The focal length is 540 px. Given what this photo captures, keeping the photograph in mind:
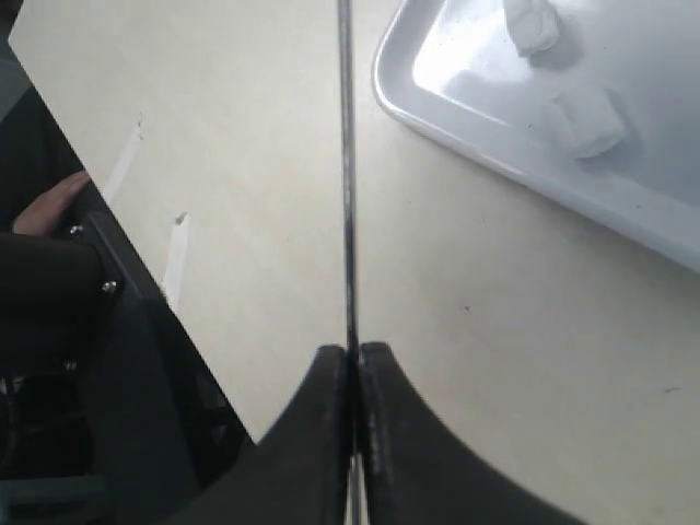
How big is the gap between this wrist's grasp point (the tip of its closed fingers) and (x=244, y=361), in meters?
0.204

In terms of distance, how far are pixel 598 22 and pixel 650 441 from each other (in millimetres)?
156

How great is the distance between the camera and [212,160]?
1.196ft

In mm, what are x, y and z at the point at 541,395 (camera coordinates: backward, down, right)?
(-205, 59, 73)

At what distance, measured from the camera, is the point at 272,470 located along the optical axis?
72mm

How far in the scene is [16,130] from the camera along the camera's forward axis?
969mm

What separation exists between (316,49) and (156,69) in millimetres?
179

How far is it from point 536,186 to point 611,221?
3.2cm

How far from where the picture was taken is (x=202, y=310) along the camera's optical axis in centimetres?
34.3

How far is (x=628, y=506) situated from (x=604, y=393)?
3.7 cm

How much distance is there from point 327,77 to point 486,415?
0.648ft

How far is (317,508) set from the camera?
0.062m

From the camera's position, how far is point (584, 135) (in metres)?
0.200

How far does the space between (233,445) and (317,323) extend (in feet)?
0.661

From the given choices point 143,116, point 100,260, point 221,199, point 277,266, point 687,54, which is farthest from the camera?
point 143,116

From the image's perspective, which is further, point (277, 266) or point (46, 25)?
point (46, 25)

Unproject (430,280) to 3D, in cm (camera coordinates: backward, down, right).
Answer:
(-24.3, 1.8, 3.7)

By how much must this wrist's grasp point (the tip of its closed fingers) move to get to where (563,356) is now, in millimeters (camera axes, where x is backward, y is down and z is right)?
(-82, 10, 79)

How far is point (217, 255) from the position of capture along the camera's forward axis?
1.129ft

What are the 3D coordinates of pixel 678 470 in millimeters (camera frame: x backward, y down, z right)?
(-175, 74, 106)

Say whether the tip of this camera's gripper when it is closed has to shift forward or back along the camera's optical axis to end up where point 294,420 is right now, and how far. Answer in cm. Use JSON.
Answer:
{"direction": "back", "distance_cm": 3.5}

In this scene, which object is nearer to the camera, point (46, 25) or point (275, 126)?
point (275, 126)

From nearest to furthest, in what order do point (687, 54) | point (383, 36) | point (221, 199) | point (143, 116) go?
point (687, 54)
point (383, 36)
point (221, 199)
point (143, 116)

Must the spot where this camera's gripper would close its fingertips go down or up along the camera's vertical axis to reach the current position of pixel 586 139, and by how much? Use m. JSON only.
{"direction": "up", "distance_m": 0.071}

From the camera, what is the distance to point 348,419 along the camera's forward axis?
100 millimetres

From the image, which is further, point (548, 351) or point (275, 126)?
point (275, 126)

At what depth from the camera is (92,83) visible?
505 millimetres
